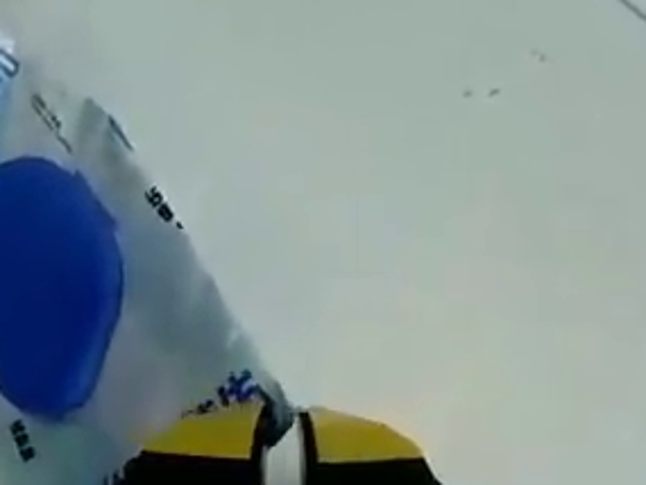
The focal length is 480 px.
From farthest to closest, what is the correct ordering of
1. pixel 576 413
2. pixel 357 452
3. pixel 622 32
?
pixel 622 32, pixel 576 413, pixel 357 452

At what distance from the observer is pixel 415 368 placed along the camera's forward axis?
142 mm

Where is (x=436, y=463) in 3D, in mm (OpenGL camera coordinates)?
(35, -67, -132)

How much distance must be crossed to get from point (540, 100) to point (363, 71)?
0.07 m

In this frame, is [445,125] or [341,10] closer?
[445,125]

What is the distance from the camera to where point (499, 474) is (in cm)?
12.8

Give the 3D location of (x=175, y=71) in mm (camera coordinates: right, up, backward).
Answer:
(-62, 72, -187)

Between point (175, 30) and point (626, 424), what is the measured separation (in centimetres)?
24.1

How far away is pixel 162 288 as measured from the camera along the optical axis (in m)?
0.14

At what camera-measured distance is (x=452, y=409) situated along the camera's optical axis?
137 millimetres

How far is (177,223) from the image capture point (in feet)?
0.49

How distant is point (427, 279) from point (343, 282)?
2.7 centimetres

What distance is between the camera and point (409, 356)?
143 mm

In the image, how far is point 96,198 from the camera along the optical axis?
0.16 m

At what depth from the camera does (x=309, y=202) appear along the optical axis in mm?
162

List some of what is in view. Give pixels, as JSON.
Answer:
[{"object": "clear plastic bag", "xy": [64, 307]}]

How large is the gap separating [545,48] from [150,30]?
0.584 ft

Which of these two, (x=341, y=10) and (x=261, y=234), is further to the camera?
(x=341, y=10)
